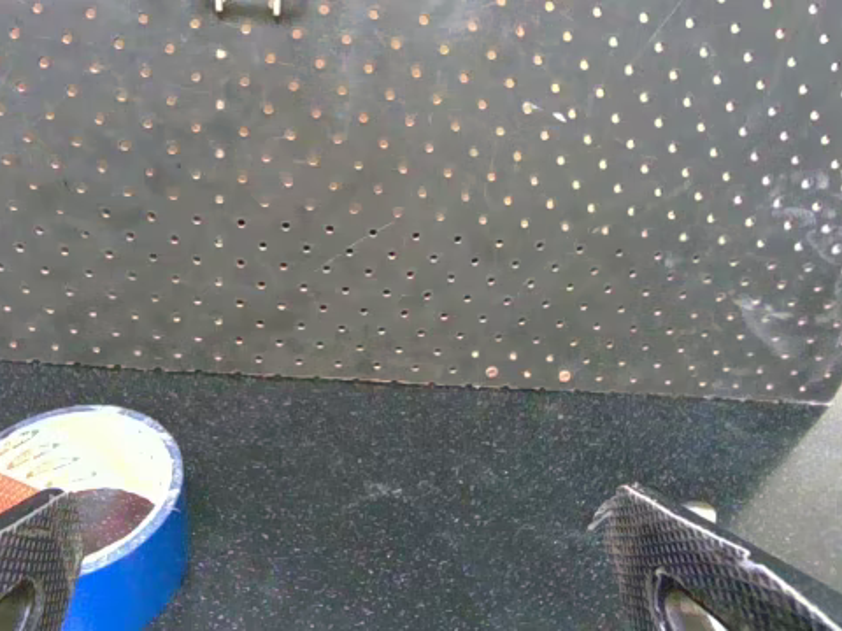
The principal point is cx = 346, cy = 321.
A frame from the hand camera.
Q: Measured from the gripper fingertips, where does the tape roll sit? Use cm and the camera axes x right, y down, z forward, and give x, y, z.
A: [-11.7, 2.8, 16.1]
